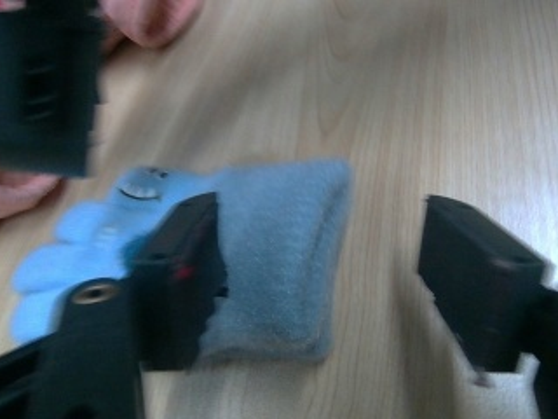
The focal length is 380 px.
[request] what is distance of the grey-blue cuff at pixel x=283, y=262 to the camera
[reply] 11.8 centimeters
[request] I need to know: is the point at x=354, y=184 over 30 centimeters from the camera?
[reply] nope
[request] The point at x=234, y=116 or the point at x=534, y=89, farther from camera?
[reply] the point at x=234, y=116
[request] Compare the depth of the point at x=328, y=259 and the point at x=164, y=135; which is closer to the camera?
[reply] the point at x=328, y=259
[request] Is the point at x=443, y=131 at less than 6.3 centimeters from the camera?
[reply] nope
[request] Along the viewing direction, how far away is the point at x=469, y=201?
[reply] 12.5 centimeters
